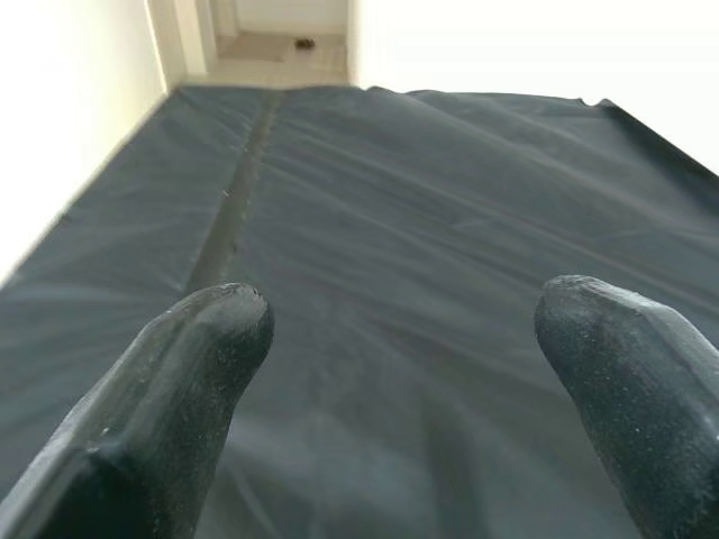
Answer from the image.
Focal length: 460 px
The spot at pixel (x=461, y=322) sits 9.3 in from the camera.
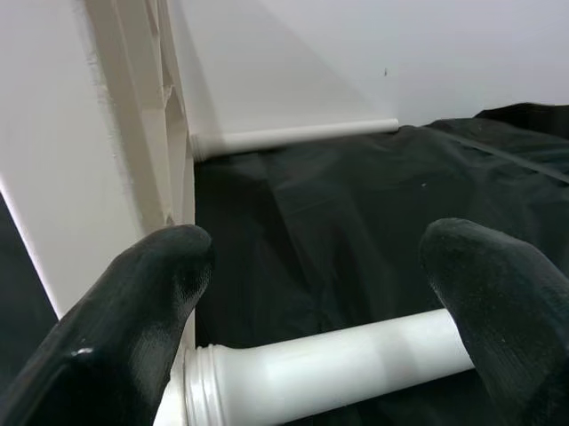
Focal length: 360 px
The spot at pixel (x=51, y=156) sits 4.5 in from the camera.
